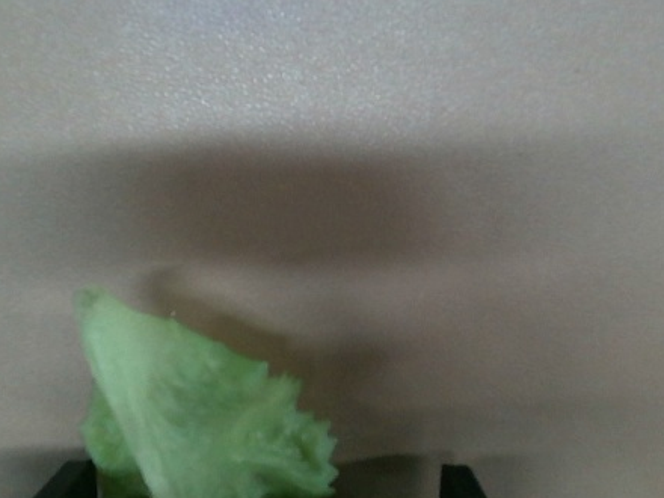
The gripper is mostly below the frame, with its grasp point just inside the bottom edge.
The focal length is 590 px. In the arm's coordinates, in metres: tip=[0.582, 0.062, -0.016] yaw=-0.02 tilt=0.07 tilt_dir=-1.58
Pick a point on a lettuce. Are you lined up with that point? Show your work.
Lettuce: at (216, 474)
Going straight down, the gripper lands at: (274, 479)
Gap right in the image: about -0.011 m
Gap up in the image: about 0.020 m
Image right, in the arm's axes = (cos(yaw), sin(yaw)) = (cos(-0.02), sin(-0.02)) = (1.000, -0.020)
Image up, in the arm's axes = (-sin(yaw), cos(yaw)) = (0.020, 1.000)
Move = gap right * image right + gap up * image up = -0.011 * (1.000, -0.020) + 0.020 * (0.020, 1.000) = (-0.011, 0.020) m
New position = tip + move = (0.582, 0.062) + (-0.011, 0.020) = (0.571, 0.082) m
Length of the move = sqrt((-0.011)^2 + 0.020^2) = 0.023 m
Lined up (within 0.02 m)? 0.023 >= 0.02, so no
